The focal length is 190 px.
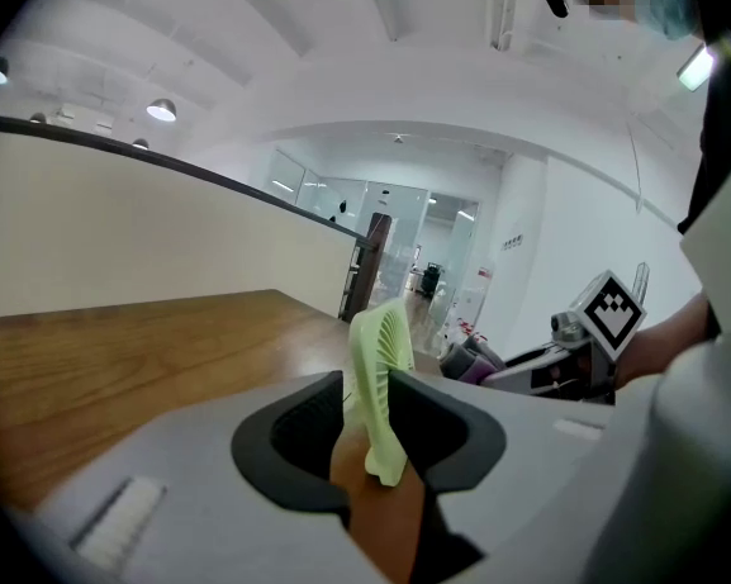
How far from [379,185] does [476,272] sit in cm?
254.3

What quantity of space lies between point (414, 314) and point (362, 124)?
329.0 cm

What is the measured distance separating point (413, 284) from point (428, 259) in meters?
0.667

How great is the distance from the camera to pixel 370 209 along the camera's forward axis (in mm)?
3622

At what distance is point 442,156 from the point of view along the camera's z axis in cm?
284.3

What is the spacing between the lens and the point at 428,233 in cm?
382.2

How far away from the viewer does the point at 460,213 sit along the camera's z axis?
3260mm

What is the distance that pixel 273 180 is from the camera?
9.800 feet

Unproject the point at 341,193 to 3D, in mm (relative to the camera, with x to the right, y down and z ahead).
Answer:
(-529, -2121, 3780)

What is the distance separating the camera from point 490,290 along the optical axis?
2085 mm

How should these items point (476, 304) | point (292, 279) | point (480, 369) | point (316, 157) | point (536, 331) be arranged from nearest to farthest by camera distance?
1. point (480, 369)
2. point (292, 279)
3. point (536, 331)
4. point (476, 304)
5. point (316, 157)

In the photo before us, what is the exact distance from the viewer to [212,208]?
32.8 centimetres

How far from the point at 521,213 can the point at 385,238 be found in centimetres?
149.1

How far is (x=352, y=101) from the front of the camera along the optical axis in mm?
1469

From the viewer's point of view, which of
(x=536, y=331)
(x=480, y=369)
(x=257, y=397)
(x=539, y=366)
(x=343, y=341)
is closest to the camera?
(x=257, y=397)

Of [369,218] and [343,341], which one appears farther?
[369,218]

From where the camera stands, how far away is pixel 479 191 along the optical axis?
9.102 feet

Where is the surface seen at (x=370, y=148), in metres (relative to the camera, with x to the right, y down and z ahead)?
(0.087, -2.868, 3.243)

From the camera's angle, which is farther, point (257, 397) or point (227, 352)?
point (227, 352)

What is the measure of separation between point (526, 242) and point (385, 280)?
2575 mm

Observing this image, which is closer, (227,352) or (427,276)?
(227,352)

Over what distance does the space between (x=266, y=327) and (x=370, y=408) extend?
0.317m

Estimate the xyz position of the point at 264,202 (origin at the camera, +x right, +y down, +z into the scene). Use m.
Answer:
(-0.273, -0.237, 0.446)
